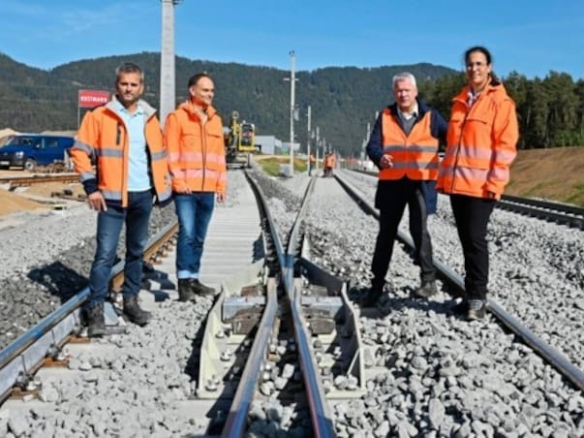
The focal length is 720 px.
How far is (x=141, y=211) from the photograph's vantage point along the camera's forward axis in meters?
5.73

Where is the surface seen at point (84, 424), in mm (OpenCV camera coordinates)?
(-1011, 1005, 3582)

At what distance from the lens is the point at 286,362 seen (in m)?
4.57

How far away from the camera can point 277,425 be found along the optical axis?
3.60 meters

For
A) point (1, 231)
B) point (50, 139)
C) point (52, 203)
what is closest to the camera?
point (1, 231)

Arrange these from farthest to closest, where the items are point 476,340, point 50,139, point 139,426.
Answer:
point 50,139, point 476,340, point 139,426

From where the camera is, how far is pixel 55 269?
746cm

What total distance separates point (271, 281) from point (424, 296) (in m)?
1.35

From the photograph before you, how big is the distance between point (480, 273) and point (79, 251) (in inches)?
200

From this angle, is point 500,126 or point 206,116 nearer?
point 500,126

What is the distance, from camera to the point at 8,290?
639cm

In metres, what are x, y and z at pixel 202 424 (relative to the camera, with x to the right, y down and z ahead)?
(-0.45, 1.05, 3.70)

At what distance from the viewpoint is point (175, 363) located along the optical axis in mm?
4601

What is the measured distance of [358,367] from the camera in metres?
4.25

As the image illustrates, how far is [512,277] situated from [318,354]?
12.5 feet

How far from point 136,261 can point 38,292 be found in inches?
45.1

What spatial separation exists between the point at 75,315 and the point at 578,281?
5.53 meters

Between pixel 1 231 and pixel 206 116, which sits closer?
pixel 206 116

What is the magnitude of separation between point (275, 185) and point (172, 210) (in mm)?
13065

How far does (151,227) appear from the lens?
11.3m

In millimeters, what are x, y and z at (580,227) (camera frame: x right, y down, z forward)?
(5511, 157, 13572)

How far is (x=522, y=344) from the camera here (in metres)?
4.72

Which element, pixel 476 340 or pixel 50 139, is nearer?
pixel 476 340
